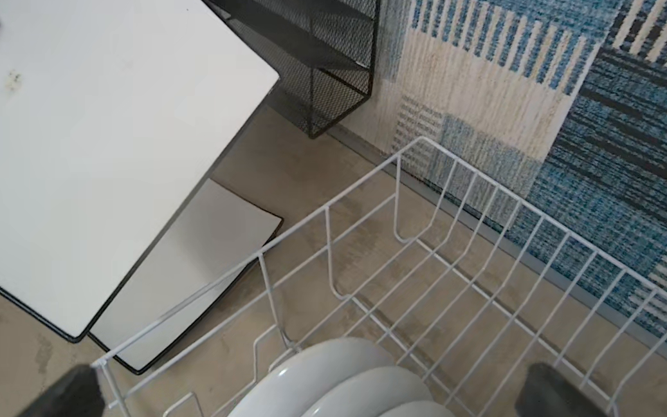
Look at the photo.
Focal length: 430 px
- Tell me the distance between the camera and point 138,109. In inches, please. Reply in plain English.
- From the viewpoint of this photo, point 138,109 is 11.1 inches away.
- How far would I have to move to get from point 606,277 to point 241,41 in a straight line (inches)? Reply in plain English.
- The distance from point 606,277 to point 241,41 is 19.2 inches.
- Which is the closer of the two, point 415,235 or point 241,41? Reply in plain English.
- Weighing point 415,235 against point 241,41 for camera distance, the nearer is point 241,41.
